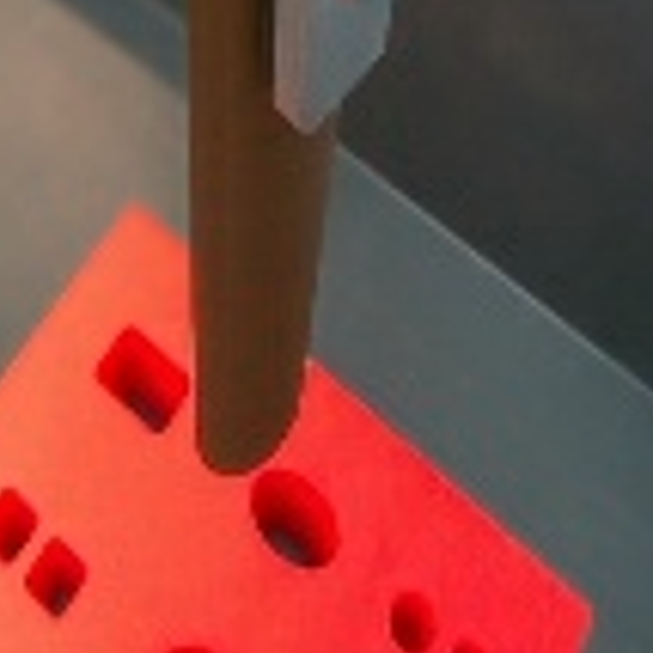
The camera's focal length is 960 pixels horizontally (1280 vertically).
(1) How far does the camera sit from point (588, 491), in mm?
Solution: 460
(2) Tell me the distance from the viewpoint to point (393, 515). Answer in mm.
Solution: 385
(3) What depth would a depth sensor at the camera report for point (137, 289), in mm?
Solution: 402
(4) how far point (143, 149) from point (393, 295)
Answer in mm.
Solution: 140
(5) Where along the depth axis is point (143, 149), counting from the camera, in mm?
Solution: 487
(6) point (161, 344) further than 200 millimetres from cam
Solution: yes
